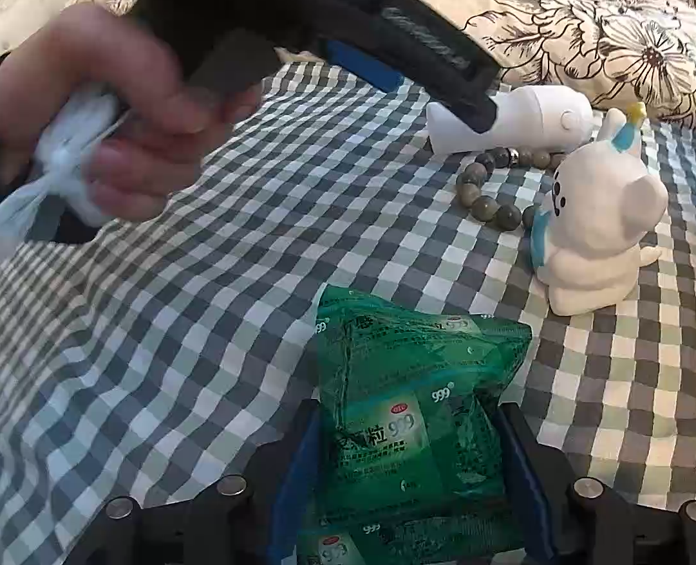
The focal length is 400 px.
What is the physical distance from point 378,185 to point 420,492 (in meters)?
0.155

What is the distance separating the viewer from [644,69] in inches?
8.03

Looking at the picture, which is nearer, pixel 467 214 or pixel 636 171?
pixel 636 171

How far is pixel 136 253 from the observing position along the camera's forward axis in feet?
0.627

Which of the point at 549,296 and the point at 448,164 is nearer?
the point at 549,296

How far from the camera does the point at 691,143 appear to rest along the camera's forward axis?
19.4 centimetres

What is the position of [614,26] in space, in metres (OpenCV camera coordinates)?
(0.194, -0.208, 0.209)

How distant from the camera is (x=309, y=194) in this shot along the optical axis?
207 millimetres

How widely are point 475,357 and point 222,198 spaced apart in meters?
0.171

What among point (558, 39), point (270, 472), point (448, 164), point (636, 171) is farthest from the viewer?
point (558, 39)

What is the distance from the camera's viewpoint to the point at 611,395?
10.5 centimetres

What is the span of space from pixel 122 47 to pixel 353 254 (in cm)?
12.0

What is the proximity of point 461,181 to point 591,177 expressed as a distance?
0.090 metres

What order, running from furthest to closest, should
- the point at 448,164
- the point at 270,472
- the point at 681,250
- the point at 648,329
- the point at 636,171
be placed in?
the point at 448,164 → the point at 681,250 → the point at 648,329 → the point at 636,171 → the point at 270,472

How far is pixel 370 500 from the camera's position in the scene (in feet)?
0.290

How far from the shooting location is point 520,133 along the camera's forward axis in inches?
7.79

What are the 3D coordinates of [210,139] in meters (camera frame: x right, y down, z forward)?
(-0.051, -0.052, 0.133)

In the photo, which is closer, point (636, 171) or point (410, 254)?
point (636, 171)

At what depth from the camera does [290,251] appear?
0.175 meters

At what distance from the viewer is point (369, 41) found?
105mm

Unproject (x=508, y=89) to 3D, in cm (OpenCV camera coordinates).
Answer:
(11.7, -15.1, 26.1)

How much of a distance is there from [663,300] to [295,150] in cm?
22.0

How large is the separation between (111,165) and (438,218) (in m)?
0.139
